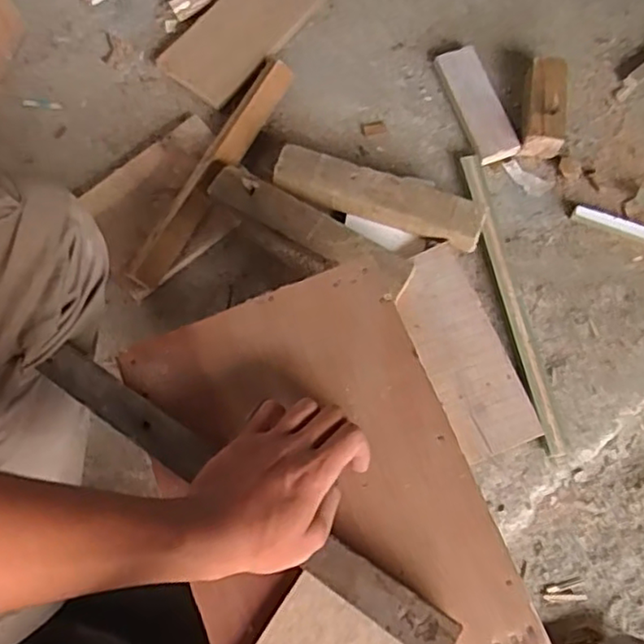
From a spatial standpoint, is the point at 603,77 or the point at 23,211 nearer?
the point at 23,211

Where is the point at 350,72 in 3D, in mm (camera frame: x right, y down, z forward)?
(37, -318, 827)

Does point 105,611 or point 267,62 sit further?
point 267,62

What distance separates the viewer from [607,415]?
0.719m

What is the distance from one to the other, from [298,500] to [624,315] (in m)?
0.506

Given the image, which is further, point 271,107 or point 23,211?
point 271,107

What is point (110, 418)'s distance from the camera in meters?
0.484

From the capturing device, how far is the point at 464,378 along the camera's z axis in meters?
0.703

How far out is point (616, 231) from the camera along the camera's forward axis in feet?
2.530

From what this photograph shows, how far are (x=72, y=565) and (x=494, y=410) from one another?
48.7cm

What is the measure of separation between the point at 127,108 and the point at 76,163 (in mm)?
95

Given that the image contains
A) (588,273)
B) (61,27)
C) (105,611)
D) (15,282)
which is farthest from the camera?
(61,27)

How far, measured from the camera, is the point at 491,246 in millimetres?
735

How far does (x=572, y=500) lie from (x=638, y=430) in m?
0.113

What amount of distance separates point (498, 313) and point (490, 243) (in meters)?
0.080

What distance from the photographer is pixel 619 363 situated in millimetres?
734

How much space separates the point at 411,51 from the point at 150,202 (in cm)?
39.2

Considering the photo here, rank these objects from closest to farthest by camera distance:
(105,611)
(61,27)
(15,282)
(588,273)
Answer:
(15,282) < (105,611) < (588,273) < (61,27)

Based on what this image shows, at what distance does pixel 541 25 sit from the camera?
2.815 ft

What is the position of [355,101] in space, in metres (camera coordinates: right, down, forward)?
(0.042, -0.277, 0.814)

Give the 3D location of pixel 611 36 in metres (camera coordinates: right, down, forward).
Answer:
(0.377, -0.373, 0.847)

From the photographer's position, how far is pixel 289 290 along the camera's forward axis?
1.744 feet

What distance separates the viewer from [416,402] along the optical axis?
1.667 feet
